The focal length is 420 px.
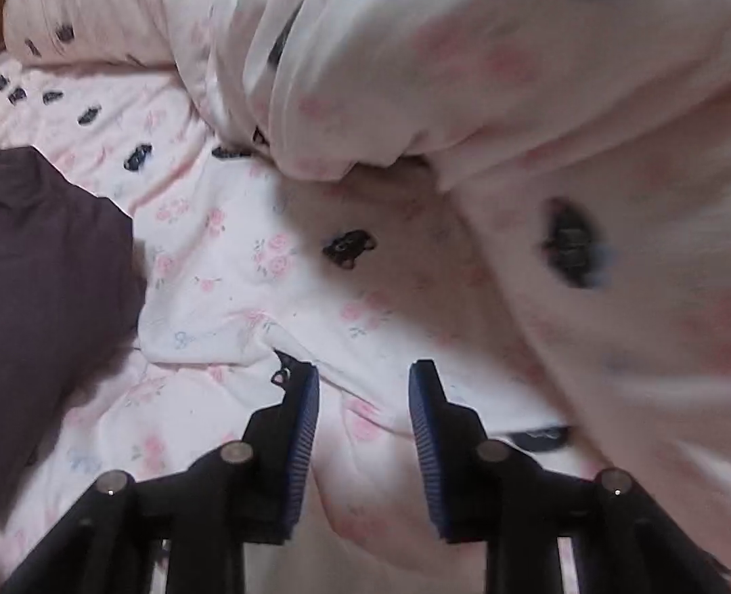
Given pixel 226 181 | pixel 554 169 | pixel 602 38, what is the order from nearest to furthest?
pixel 602 38 < pixel 554 169 < pixel 226 181

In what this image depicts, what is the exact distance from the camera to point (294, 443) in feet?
0.288

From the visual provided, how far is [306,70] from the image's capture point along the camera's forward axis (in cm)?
11.1

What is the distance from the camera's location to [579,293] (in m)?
0.127

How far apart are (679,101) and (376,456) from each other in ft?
0.588

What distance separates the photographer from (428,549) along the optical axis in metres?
0.154

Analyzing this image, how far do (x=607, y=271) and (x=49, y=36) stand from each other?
0.611 m

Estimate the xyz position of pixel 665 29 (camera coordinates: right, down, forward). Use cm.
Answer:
(5.4, -4.6, 4.8)

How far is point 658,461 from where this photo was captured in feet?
0.373

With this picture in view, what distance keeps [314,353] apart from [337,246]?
2.82 inches

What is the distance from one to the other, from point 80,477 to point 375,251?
209 millimetres

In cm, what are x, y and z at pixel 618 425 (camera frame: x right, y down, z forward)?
(9.7, 5.1, 13.3)

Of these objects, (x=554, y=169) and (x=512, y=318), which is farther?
(x=512, y=318)

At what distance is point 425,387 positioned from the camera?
0.344 feet

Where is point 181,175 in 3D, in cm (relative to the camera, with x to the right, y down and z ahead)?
(-14.2, -9.2, 28.8)

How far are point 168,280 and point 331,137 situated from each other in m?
0.151

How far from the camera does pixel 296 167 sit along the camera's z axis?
6.93 inches

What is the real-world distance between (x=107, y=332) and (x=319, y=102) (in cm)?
16.3

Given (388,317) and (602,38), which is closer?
(602,38)

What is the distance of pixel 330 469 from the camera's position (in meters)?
0.180

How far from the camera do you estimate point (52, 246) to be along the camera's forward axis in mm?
168

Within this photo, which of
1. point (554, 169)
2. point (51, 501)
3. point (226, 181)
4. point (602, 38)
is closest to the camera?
point (602, 38)

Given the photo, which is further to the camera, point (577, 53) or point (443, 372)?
point (443, 372)
